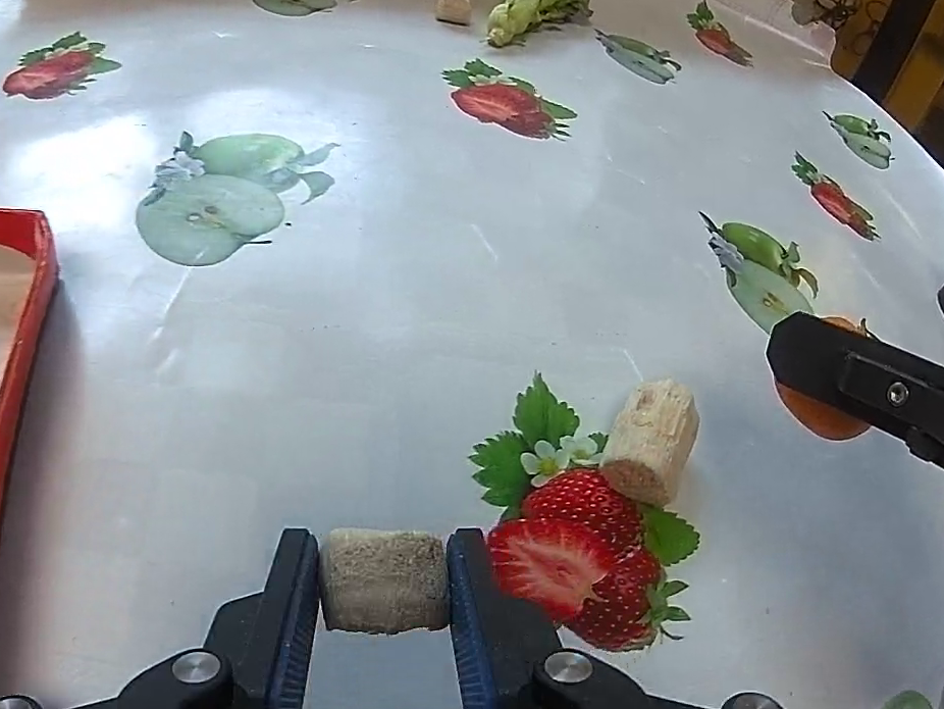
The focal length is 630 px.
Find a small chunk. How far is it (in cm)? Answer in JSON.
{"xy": [450, 5], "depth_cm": 38.4}
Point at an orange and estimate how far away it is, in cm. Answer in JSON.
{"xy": [820, 421], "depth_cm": 13.5}
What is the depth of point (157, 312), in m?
0.209
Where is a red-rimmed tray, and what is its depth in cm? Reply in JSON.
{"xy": [4, 432], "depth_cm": 15.0}
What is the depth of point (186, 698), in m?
0.073
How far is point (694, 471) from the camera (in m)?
0.201
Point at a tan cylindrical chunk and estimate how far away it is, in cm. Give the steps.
Position in the image: (386, 590)
Edge pixels: (384, 530), (384, 634)
Size in pixels = 634 - 530 = 104 px
True size ≈ 1.9 cm
Depth = focal length · true size / size in pixels = 630 · 1.9 / 104 = 11.5 cm
